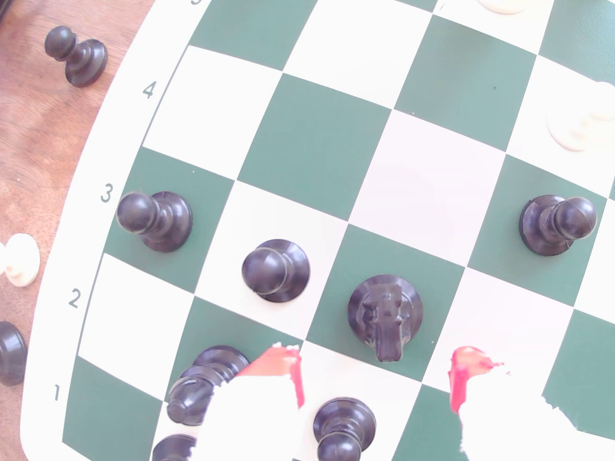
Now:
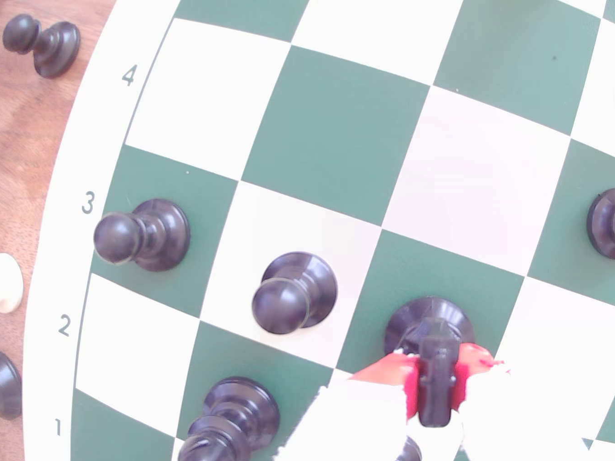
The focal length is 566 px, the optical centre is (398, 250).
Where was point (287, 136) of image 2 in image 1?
[276, 146]
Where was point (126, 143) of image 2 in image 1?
[143, 145]
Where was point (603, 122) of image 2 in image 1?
[535, 141]
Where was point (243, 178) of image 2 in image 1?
[239, 178]
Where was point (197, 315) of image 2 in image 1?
[192, 291]
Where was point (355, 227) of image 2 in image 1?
[326, 222]
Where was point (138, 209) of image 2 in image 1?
[150, 199]
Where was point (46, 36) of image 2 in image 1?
[80, 48]
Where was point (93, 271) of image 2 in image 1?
[106, 251]
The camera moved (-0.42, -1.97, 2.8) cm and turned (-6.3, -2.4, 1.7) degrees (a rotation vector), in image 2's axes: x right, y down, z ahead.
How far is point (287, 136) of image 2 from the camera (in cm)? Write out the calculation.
Same point in image 1: (276, 146)
Lens distortion: small
With the camera's turn undone = (276, 146) rotated by (6.3, 2.4, -1.7) degrees = (294, 85)
Shift in y = 85 - 136 = -51 px
Pixels from centre = 85 - 250 = -165 px
Depth = (focal length * move down - pixels from centre * move ahead) / shift = (566 * (-1.97) - (-165) * 2.8) / (-51) = (-1115.02 - (-462)) / (-51) = -653.02 / (-51) = 12.8 cm
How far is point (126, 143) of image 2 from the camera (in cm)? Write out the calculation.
Same point in image 1: (143, 145)
Lens distortion: too large to triangulate
Estimated depth ≈ 12.6 cm
